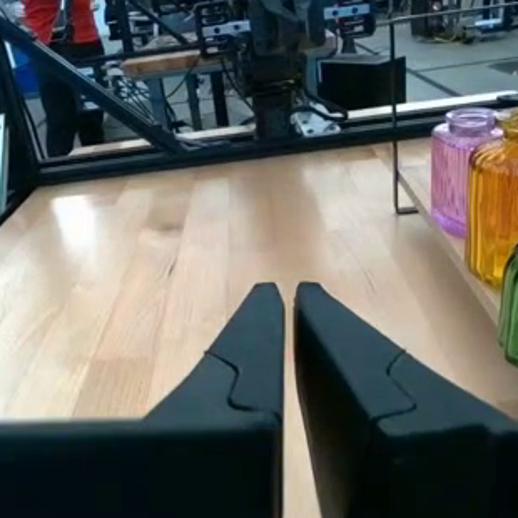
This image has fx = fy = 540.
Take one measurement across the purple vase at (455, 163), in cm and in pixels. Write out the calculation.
Physical size ≈ 8.5 cm
Opposite edges: (435, 219), (475, 109)
Size in the image = √((475 - 435)² + (219 - 109)²) = 117 px
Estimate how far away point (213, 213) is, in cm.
59.4
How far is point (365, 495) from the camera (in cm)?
6.5
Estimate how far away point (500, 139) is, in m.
0.31
